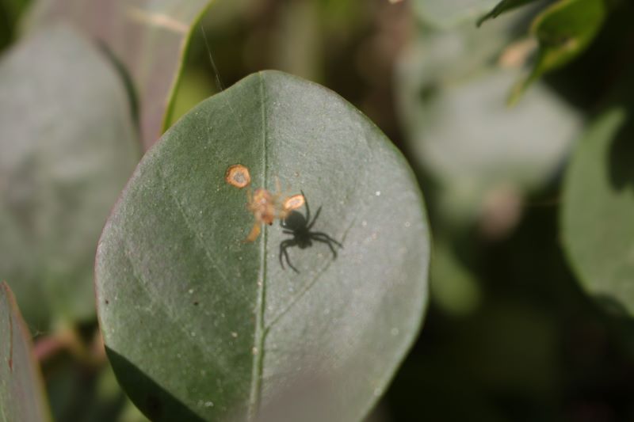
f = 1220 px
> Determine whether the green leaf @ (238, 288) is narrower than 0.03 m. True or false?
False
> The green leaf @ (238, 288) — depth? Round it.
0.18 m
